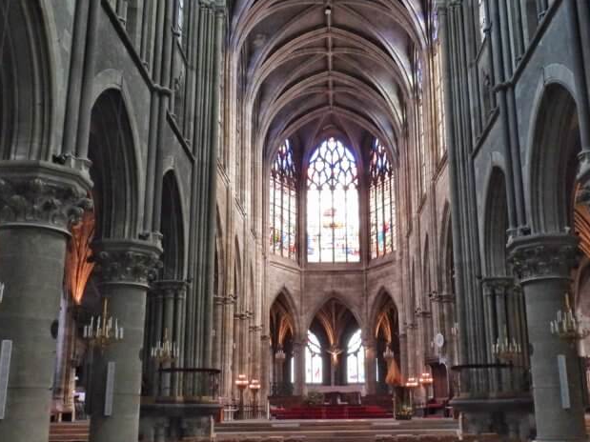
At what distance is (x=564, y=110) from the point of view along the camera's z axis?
18133 mm

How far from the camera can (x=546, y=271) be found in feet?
59.5

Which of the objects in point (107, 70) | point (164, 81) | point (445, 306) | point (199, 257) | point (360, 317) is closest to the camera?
point (107, 70)

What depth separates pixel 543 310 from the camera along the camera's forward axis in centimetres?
1799

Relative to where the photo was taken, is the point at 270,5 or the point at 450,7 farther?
the point at 270,5

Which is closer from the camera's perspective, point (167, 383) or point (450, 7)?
point (167, 383)

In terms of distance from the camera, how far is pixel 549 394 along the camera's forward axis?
1767 cm

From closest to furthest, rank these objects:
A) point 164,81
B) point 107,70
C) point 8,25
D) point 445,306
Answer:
point 8,25 → point 107,70 → point 164,81 → point 445,306

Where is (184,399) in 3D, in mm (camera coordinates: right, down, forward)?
(-3473, 5637, 23587)

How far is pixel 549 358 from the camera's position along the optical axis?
17721mm

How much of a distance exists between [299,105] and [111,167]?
37090mm

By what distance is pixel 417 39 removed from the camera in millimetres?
40469

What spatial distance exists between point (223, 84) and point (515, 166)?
21513mm

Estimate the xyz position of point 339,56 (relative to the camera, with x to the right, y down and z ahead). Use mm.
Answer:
(3030, -11055, 49787)

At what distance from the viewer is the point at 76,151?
545 inches

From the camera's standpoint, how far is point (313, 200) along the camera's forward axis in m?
59.1

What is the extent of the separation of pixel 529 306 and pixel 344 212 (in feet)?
133

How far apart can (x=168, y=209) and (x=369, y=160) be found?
1432 inches

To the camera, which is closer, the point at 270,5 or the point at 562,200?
the point at 562,200

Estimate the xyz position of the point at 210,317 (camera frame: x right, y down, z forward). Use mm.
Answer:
(-3162, 3624, 27968)

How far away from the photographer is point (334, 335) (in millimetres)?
61351

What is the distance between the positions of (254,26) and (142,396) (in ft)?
88.6

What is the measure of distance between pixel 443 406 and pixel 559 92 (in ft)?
69.0
